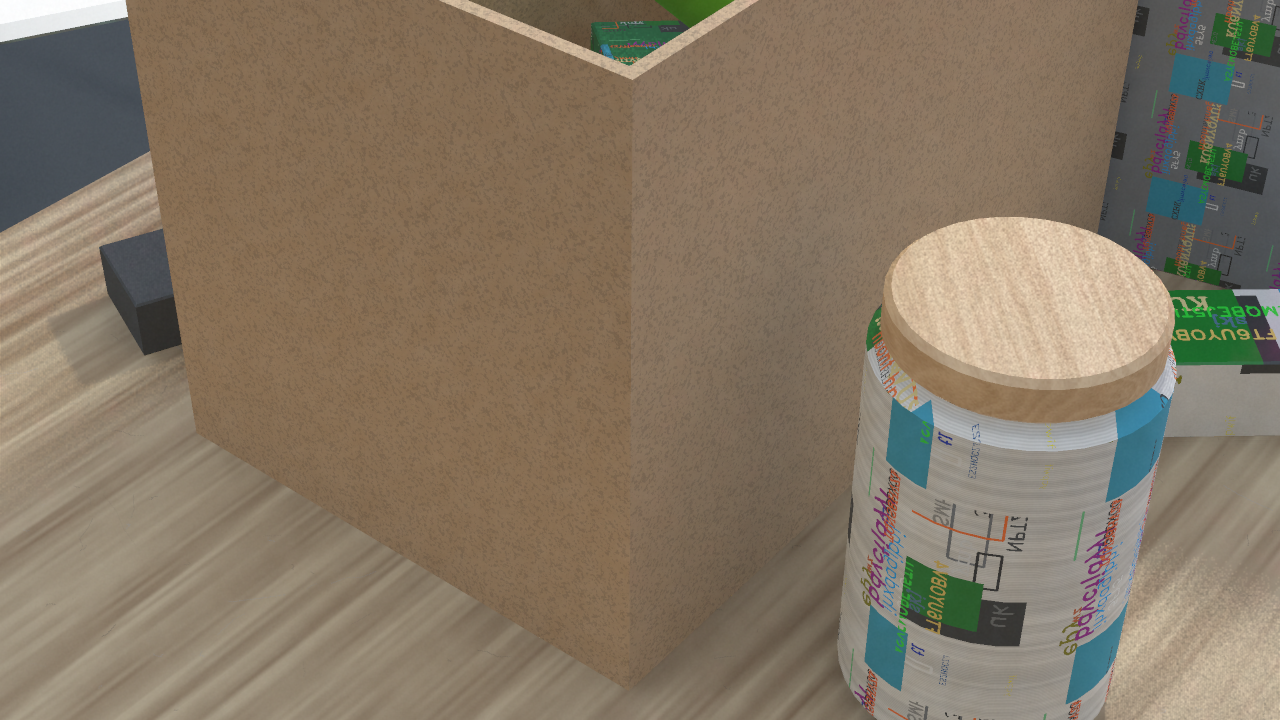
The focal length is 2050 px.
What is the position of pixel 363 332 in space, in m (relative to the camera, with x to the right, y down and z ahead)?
(-0.086, -0.009, 0.640)

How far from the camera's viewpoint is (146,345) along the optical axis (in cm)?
77.3

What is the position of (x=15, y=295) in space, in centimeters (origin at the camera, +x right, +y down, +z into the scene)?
(-24.5, -2.5, 80.6)

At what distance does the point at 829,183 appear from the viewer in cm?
61.6

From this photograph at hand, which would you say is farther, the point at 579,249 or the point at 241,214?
the point at 241,214

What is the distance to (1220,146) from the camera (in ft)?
2.56

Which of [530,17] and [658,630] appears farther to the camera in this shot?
[530,17]

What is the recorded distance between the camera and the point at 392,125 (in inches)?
22.78

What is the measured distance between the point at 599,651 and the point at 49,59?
2282 mm

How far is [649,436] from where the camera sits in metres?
0.59

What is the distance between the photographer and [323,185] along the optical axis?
0.61 m

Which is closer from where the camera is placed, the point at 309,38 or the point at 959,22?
the point at 309,38

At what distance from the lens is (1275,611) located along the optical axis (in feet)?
2.21

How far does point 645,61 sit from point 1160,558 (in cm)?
28.7

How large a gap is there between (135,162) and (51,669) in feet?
0.98

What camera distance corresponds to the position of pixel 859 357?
0.68 meters

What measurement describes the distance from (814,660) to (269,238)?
219mm
